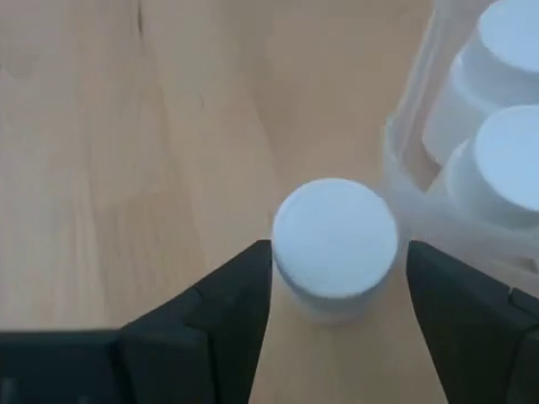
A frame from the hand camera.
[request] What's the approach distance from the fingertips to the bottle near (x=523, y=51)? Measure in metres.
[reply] about 0.039 m
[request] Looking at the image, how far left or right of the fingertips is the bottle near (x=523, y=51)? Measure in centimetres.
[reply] 6.3 cm to the right
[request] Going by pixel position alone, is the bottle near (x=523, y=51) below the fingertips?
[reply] no
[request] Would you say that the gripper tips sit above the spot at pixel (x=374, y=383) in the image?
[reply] yes
